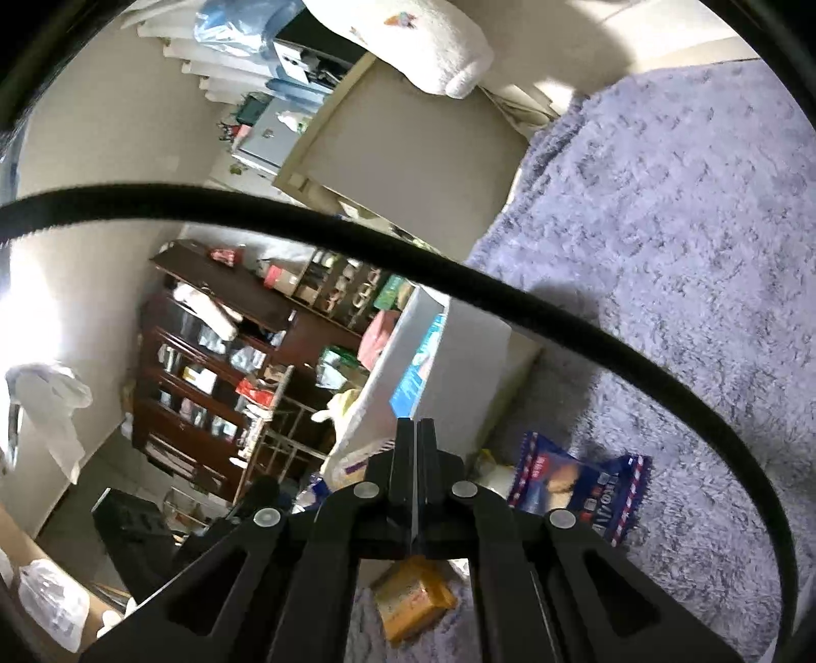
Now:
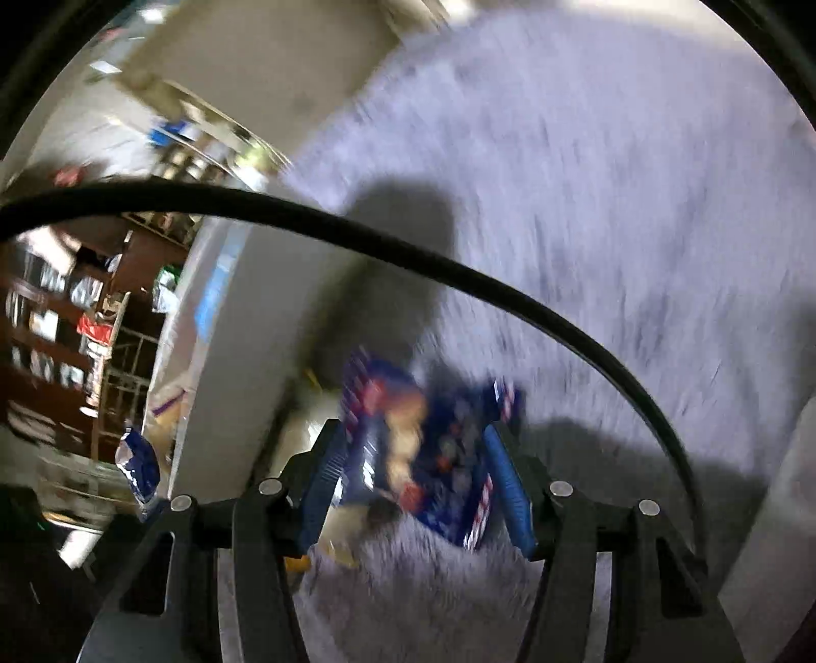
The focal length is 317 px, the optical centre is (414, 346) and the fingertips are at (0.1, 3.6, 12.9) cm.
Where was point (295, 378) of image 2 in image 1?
[474, 454]
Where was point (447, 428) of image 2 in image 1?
[591, 492]
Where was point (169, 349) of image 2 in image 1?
[356, 422]
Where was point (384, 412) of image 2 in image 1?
[546, 478]
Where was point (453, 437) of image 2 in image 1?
[596, 499]
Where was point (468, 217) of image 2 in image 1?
[607, 317]
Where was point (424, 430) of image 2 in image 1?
[573, 492]
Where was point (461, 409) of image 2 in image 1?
[603, 479]
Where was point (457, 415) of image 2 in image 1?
[600, 483]
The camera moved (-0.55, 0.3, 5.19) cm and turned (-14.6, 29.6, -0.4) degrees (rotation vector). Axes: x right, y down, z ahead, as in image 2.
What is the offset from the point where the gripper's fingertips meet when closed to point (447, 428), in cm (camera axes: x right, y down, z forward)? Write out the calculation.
Match in image 1: (591, 492)
Lens distortion: too large to triangulate
Estimated depth ≈ 14.3 cm
Right of the camera = (x - centre x) × depth / focal length = (447 - 414) × 14.3 / 317 = 1.5 cm
Down from the camera = (y - centre y) × depth / focal length = (428 - 346) × 14.3 / 317 = 3.7 cm
Offset = (right, down, depth) - fingertips = (1.5, 3.7, 14.3) - (0.1, 3.6, 12.9) = (1.4, 0.1, 1.4) cm
Would the fingertips close on that exact spot? maybe
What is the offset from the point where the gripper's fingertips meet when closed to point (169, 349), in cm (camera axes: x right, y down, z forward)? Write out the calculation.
Match in image 1: (356, 422)
Lens distortion: too large to triangulate
Estimated depth ≈ 23.7 cm
Right of the camera ≈ -23.6 cm
Down from the camera ≈ 0.2 cm
Offset = (right, down, depth) - fingertips = (-23.6, 0.2, 23.7) - (0.1, 3.6, 12.9) = (-23.7, -3.4, 10.8) cm
Would the fingertips close on that exact spot? no
